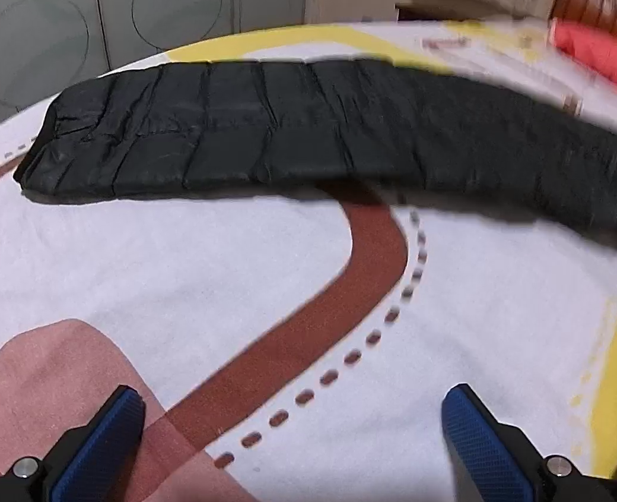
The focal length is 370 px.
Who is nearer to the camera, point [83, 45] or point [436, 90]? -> point [436, 90]
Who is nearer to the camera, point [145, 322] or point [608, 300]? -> point [145, 322]
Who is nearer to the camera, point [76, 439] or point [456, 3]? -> point [76, 439]
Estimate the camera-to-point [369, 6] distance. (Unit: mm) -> 1736 millimetres
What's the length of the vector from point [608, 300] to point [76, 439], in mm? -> 237 millimetres
